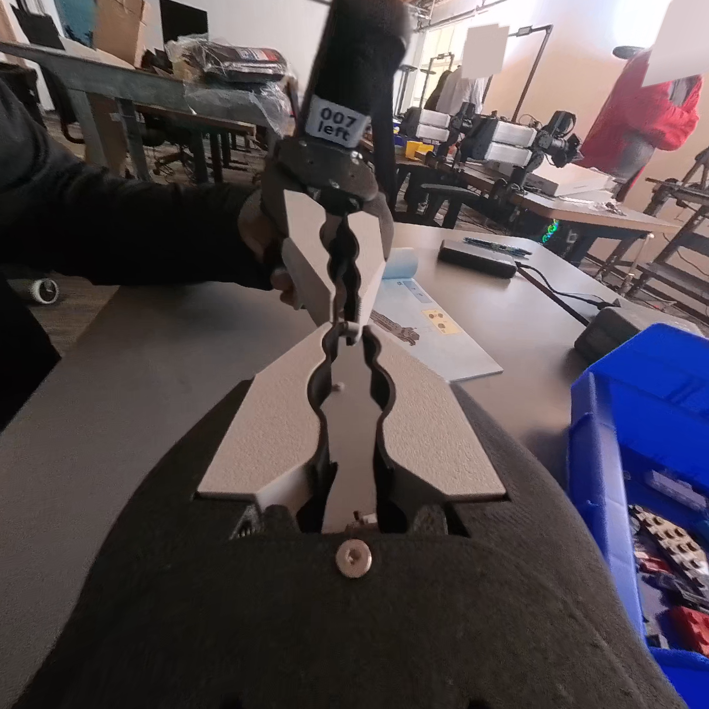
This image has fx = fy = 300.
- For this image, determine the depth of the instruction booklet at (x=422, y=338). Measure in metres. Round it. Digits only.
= 0.33
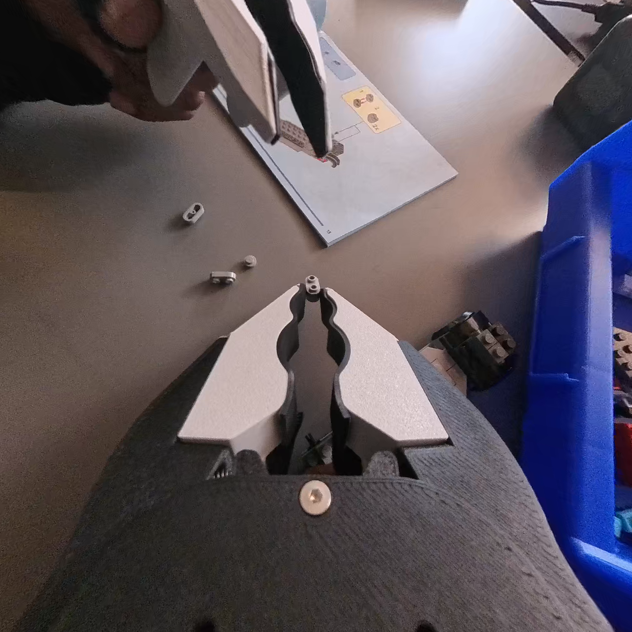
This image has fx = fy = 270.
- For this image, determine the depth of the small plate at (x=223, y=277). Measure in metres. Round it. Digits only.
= 0.16
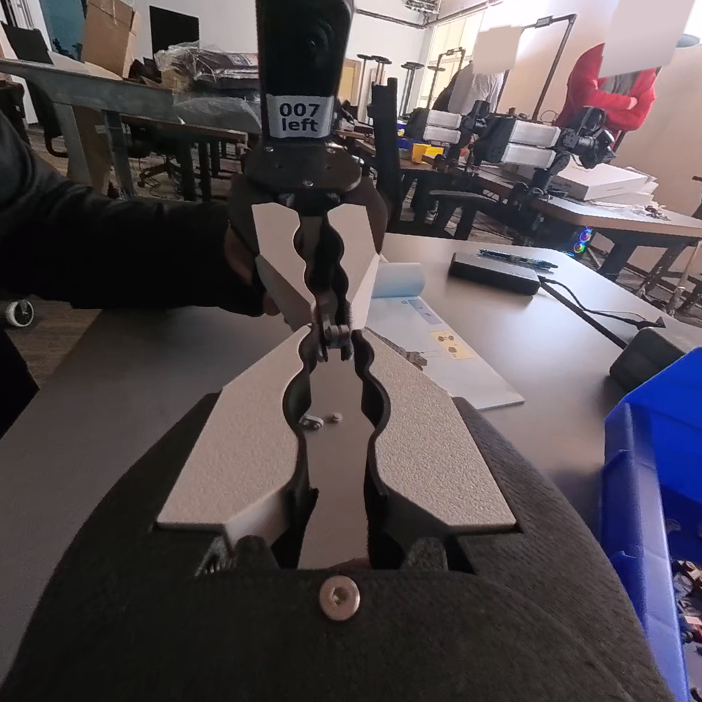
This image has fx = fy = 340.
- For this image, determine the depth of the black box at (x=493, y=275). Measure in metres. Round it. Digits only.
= 0.52
